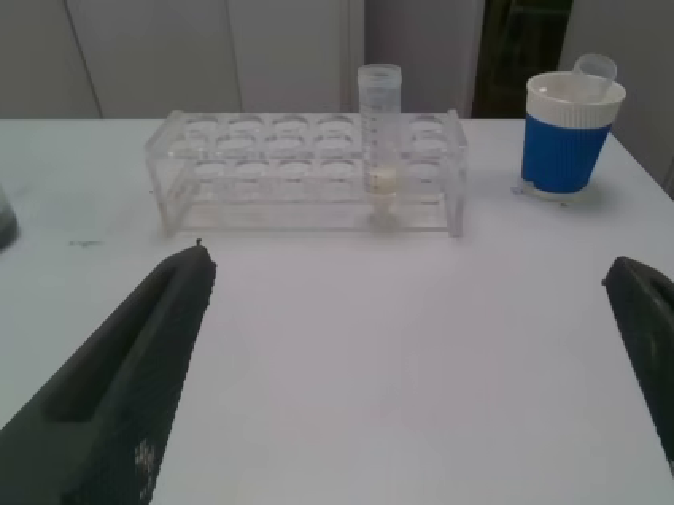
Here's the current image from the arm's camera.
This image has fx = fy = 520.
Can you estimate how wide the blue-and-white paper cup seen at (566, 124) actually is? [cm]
about 6.4 centimeters

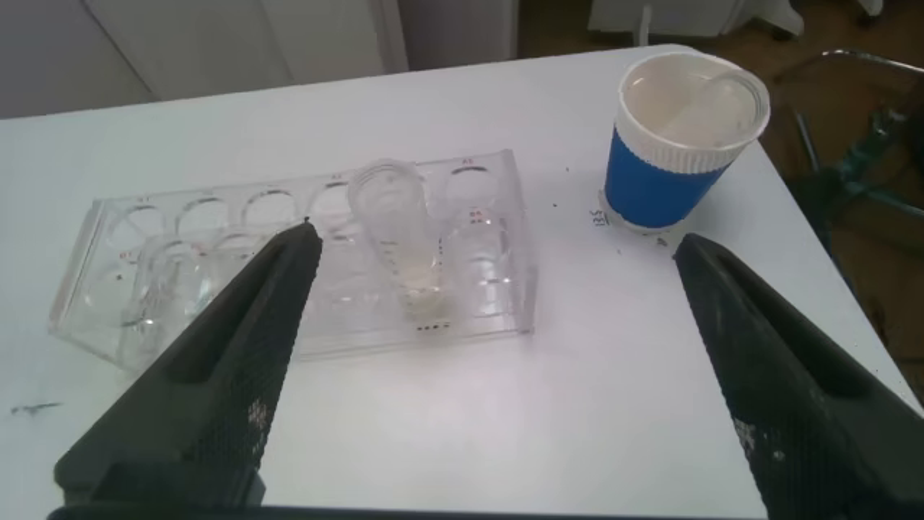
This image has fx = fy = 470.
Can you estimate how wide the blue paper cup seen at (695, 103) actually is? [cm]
about 7.1 centimeters

